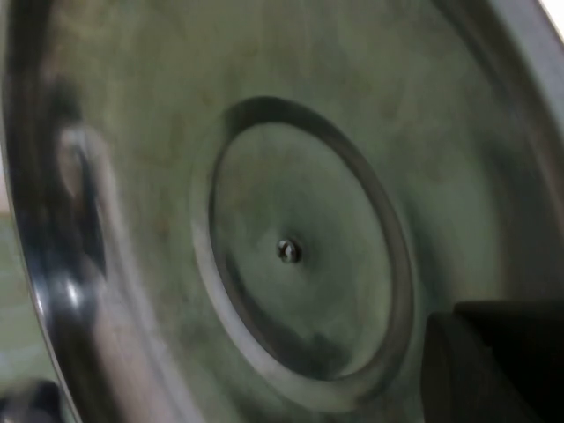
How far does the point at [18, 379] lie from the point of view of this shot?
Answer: 17.2in.
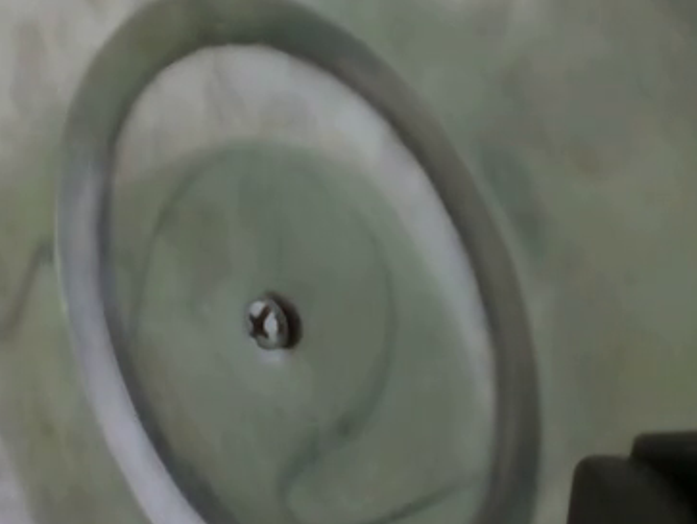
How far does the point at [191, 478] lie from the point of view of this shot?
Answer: 7.9in.
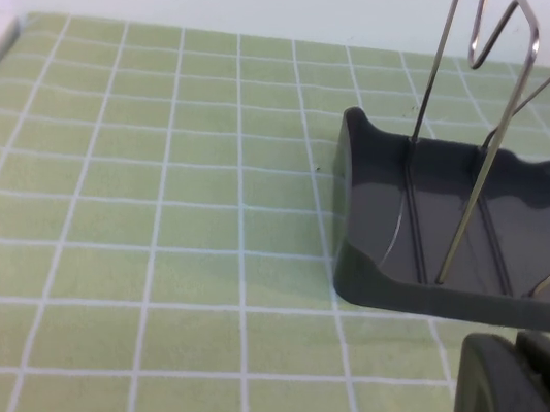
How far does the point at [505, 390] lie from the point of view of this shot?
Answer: 3.5in.
